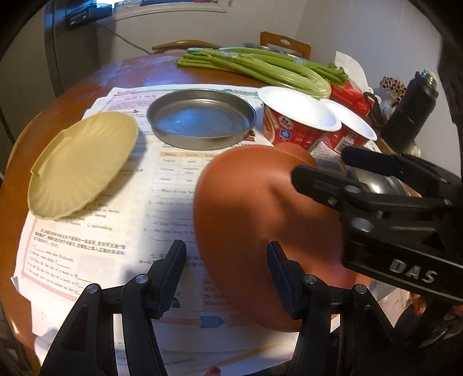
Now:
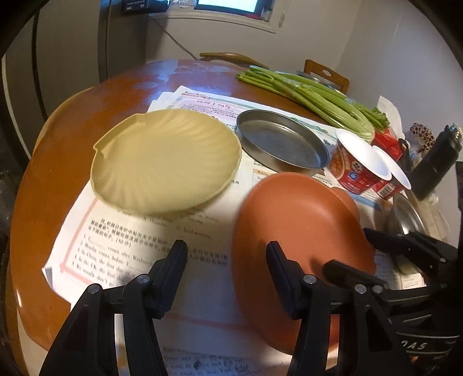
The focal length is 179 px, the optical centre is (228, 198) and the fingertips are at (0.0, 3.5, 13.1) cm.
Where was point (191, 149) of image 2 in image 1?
[105, 150]
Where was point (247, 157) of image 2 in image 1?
[158, 142]
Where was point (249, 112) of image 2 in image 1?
[166, 95]
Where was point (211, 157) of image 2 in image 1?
[119, 152]
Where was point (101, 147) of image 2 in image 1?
[37, 169]
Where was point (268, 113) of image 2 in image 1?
[188, 91]
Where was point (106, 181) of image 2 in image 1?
[41, 198]
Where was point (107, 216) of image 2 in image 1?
[44, 226]
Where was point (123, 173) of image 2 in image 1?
[55, 186]
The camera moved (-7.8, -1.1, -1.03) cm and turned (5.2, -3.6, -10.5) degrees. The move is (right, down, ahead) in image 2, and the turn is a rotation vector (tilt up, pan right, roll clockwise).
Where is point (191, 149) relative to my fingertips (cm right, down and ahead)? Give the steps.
Match in image 1: (105, 150)
Lens distortion: too large to triangulate
Estimated depth ≈ 18.0 cm
Right of the camera ≈ -3.9 cm
Down from the camera ≈ -5.0 cm
From the fingertips = (right, down, depth) - fingertips = (-3.9, -5.0, 18.0) - (0.0, 3.5, 13.1) = (-3.9, -8.5, 4.9) cm
Is that point where the fingertips would close? no
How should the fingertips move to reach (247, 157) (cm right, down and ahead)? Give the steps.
Match in image 1: (158, 142)
Lens distortion: too large to triangulate
Estimated depth ≈ 20.3 cm
Right of the camera ≈ 2.3 cm
Down from the camera ≈ -4.7 cm
From the fingertips = (right, down, depth) - fingertips = (2.3, -4.7, 20.3) - (0.0, 3.5, 13.1) = (2.3, -8.2, 7.2) cm
Is that point where the fingertips would close? no
